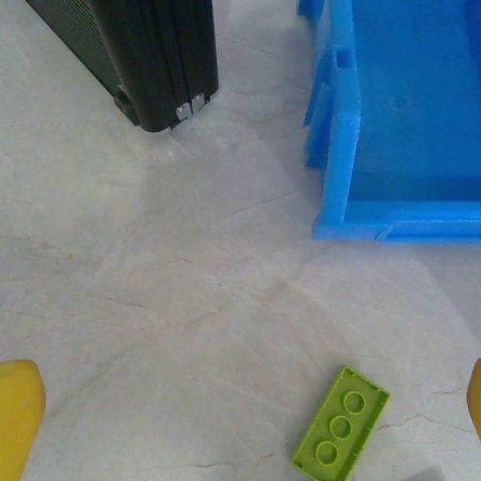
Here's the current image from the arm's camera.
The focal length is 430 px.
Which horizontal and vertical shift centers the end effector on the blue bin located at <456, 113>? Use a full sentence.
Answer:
Relative to where the gripper currently aims, the blue bin lies 15.5 centimeters to the right and 0.6 centimeters up.
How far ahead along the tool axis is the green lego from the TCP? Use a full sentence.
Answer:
The forward distance from the fingertips along the tool axis to the green lego is 9.4 centimeters.
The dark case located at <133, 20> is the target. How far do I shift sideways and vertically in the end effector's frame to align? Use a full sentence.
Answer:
To center the dark case located at <133, 20> on the tool axis, the gripper moves 5.6 centimeters to the left and 7.1 centimeters up.
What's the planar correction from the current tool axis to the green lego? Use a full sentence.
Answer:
The alignment correction needed for the green lego in the gripper frame is 4.4 centimeters to the right and 15.4 centimeters down.
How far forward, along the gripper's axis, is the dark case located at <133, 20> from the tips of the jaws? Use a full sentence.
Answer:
The forward distance from the fingertips along the tool axis to the dark case located at <133, 20> is 15.3 centimeters.
